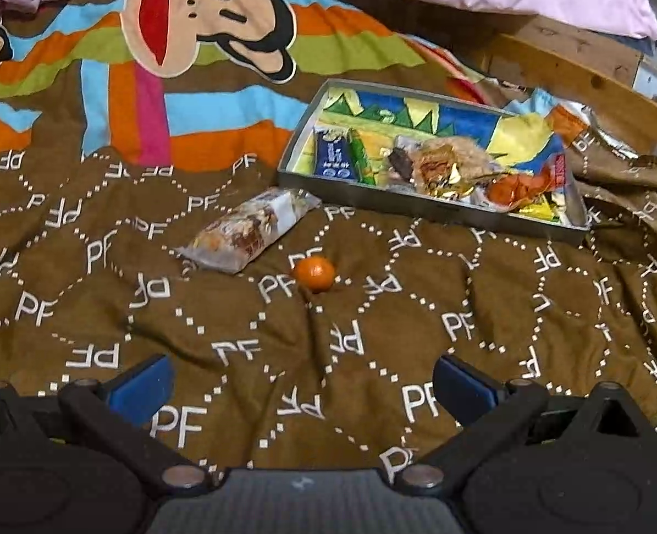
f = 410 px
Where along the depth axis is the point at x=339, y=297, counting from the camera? About 12.3 in
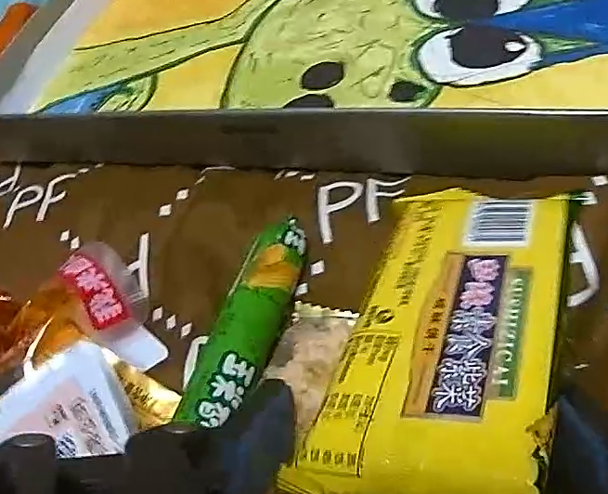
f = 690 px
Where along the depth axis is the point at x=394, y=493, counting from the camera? About 5.4 in
